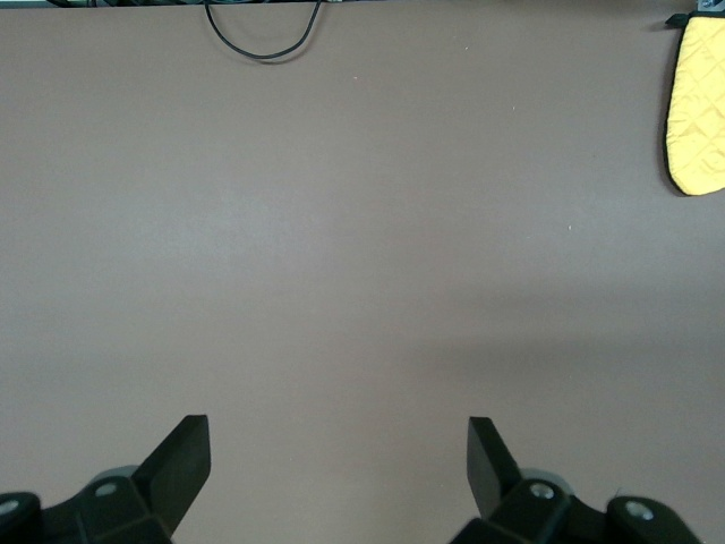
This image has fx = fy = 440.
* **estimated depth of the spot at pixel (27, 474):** 0.628 m
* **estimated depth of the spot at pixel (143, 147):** 0.605 m
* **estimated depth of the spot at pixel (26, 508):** 0.097 m
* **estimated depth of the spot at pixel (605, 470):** 0.610 m
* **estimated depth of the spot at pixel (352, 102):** 0.597 m
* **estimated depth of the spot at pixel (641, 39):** 0.586 m
